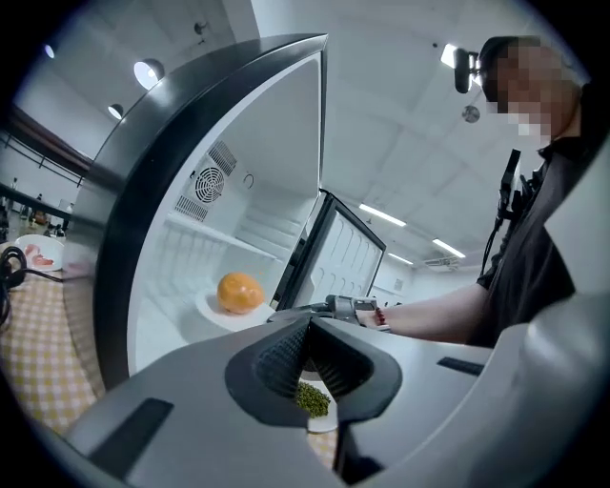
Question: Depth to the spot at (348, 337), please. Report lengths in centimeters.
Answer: about 7.4 cm

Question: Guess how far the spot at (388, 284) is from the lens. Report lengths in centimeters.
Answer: about 555.5 cm

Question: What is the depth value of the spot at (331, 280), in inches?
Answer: about 19.6 in

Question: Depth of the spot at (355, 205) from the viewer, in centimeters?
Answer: about 441.6 cm

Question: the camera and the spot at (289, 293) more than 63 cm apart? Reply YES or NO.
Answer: NO

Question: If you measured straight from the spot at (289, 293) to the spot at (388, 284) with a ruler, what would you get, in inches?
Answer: about 252.0 in

